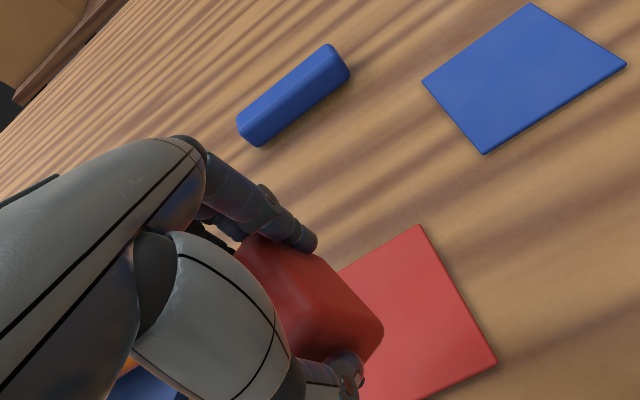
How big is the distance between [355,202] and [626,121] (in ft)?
0.60

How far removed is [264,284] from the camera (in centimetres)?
15.5

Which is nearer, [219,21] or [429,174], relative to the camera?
[429,174]

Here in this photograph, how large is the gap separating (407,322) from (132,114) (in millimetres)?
642

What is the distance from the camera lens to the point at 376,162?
1.056ft

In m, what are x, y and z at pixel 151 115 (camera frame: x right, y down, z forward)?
(-0.280, -0.141, 0.643)

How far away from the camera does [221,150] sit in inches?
18.44

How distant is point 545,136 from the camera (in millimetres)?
251

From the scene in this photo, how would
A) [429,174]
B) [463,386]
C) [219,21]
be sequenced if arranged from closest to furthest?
[463,386], [429,174], [219,21]

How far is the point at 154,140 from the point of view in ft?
0.36

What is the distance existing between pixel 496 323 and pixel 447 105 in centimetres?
16.7

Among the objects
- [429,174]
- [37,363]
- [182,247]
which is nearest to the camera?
[37,363]

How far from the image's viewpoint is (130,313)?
0.224ft

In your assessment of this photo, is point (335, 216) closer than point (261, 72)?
Yes

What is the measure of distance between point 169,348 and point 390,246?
0.21 metres

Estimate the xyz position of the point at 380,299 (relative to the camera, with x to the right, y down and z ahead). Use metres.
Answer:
(0.041, 0.067, 0.260)

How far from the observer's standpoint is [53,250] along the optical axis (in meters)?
0.06

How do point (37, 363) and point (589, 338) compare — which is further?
point (589, 338)

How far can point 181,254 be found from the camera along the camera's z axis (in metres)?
0.08

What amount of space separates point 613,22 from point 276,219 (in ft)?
0.89

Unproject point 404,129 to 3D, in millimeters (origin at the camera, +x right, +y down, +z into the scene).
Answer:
(70, -59, 321)

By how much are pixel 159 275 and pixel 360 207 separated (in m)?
0.24

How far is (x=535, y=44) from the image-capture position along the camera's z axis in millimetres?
283
